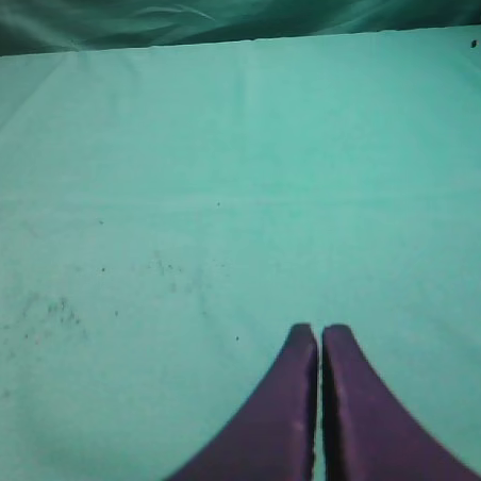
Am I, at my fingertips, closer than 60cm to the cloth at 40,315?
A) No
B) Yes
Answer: B
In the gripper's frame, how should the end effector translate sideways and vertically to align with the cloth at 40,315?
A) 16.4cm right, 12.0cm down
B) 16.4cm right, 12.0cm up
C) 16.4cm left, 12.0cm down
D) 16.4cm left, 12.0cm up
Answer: C
